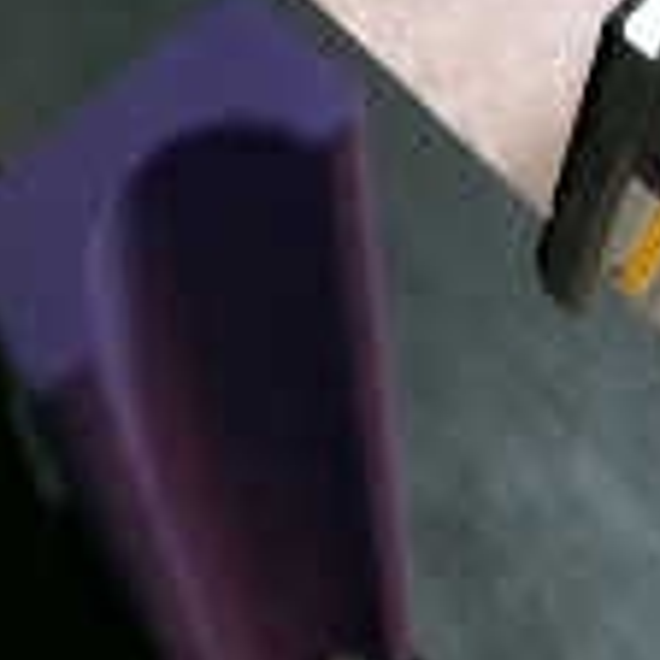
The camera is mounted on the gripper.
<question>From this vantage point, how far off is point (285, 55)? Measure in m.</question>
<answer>0.15 m.</answer>
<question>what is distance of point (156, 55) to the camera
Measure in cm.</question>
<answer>15 cm.</answer>
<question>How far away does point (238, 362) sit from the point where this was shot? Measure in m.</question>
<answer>0.18 m.</answer>
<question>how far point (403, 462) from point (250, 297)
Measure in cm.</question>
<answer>27 cm.</answer>
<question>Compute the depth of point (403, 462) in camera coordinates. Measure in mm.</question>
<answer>427 mm.</answer>
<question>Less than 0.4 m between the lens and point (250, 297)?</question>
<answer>Yes.</answer>
